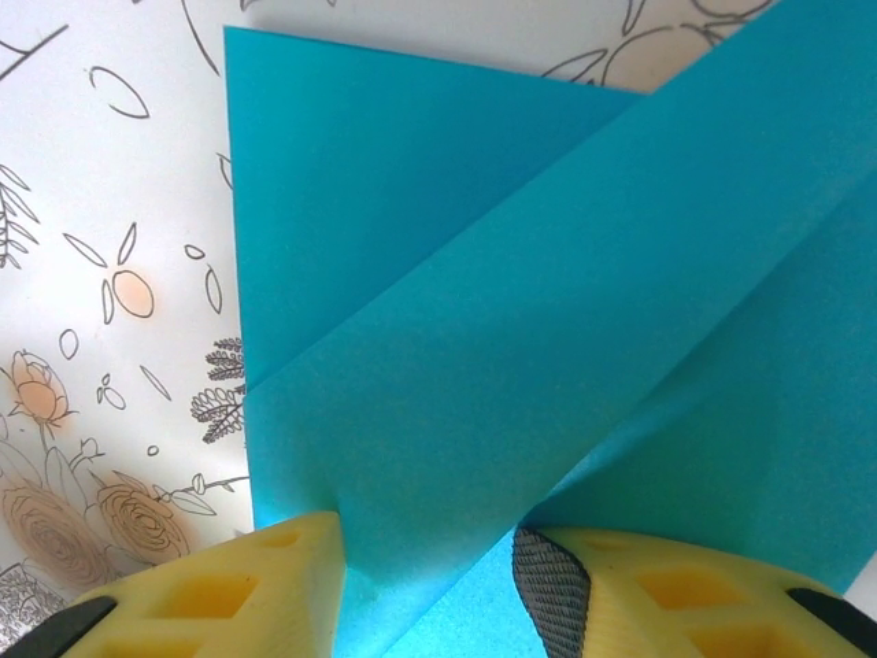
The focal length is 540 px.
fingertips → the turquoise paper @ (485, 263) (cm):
5
